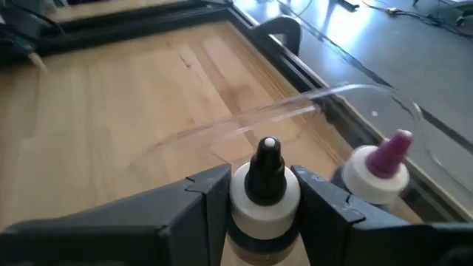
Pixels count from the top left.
> Give your best guess for how wide the black-tipped bottle is. [m]
0.013m.
> What depth would a depth sensor at the camera report for the black-tipped bottle (m)?
0.081m.
